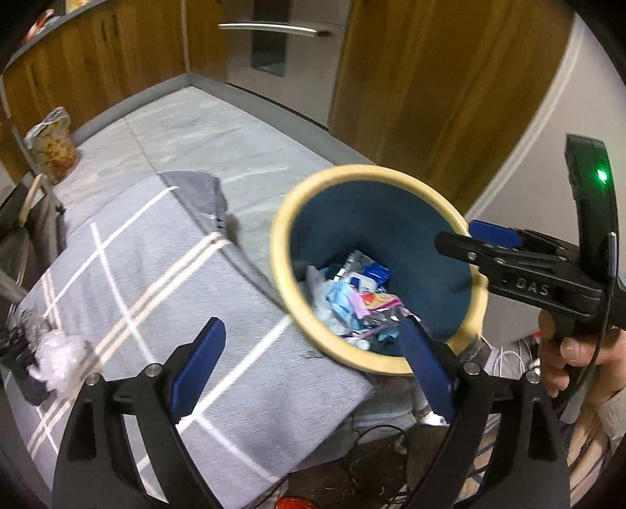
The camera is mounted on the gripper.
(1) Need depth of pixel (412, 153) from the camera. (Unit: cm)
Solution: Approx. 47.8 centimeters.
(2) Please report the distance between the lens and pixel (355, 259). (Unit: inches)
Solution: Approx. 16.4 inches.
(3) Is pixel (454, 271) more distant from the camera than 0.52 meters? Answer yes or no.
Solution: No.
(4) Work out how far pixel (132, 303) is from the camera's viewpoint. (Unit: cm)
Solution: Approx. 21.0 centimeters.
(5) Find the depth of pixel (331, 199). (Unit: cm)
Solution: Approx. 31.0 centimeters.
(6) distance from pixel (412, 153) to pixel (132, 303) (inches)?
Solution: Approx. 22.9 inches.
